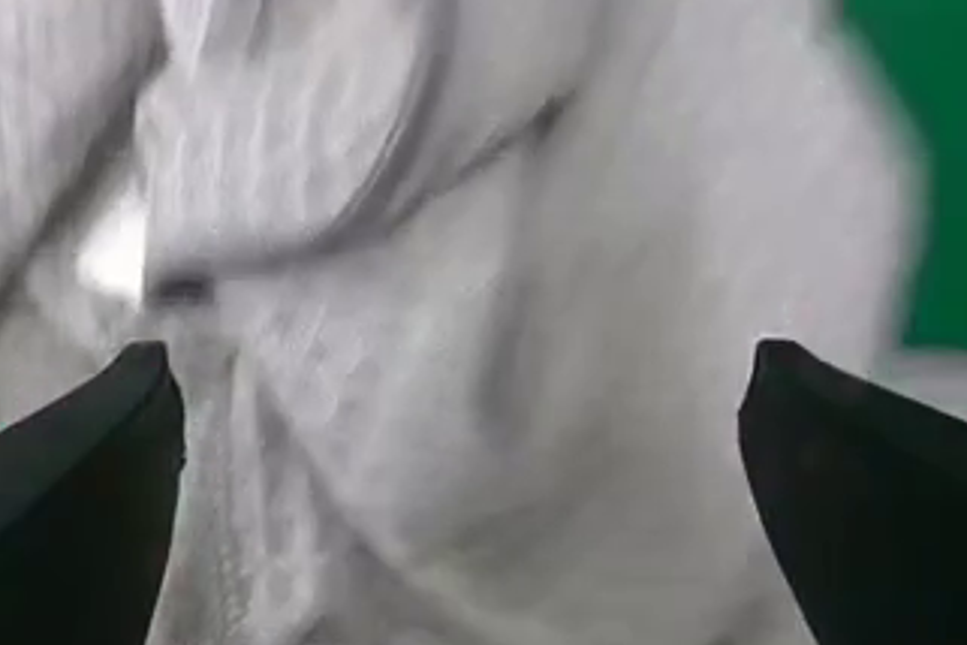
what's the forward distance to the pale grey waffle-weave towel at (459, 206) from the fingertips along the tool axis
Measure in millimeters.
Approximately 77 millimeters.
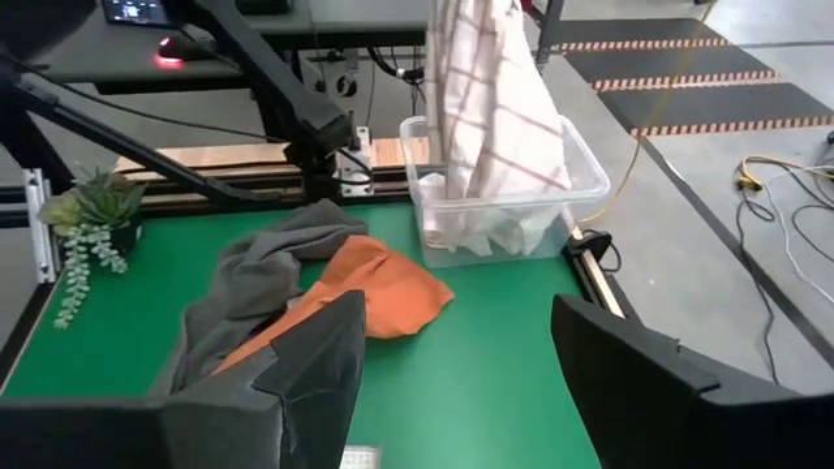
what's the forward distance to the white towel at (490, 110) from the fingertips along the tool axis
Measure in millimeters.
Approximately 416 millimeters.
